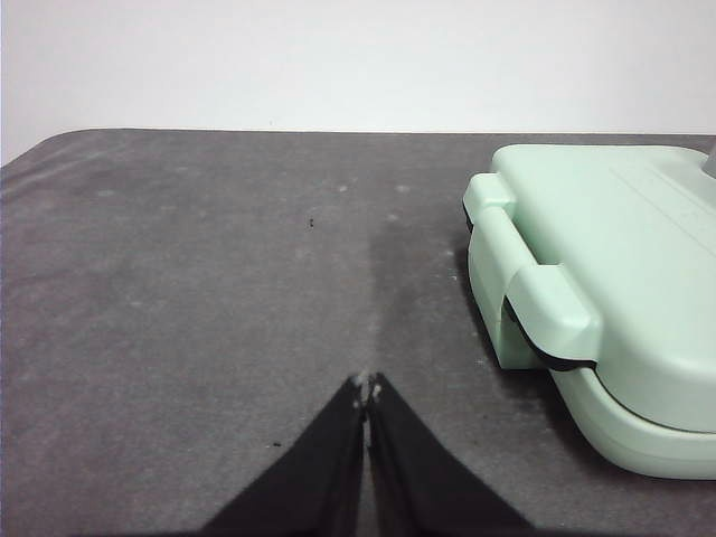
Q1. Tell me the distance from the camera to the griddle at <604, 270>. In mm, please. Leave out the unit.
A1. 238

Q2. Tell me the distance from the camera to the spot at <278, 17>. In mm, please. Leave out the unit.
A2. 623

Q3. Tell me the distance from the camera to the spot at <182, 351>. In mm, please. Leave out the unit.
A3. 310

Q4. Tell me the distance from the camera to the spot at <227, 219>. In mm, please. Leave out the unit.
A4. 461

Q5. Tell me the distance from the camera to the spot at <696, 468>. In mm, please. Leave out the unit.
A5. 213

Q6. Tell me the distance from the camera to the spot at <497, 281>. In mm, please. Leave out the unit.
A6. 283

Q7. Judging from the image, how far is the spot at <696, 468> from the spot at <278, 17>? In mm, please. Leave out the unit.
A7. 618

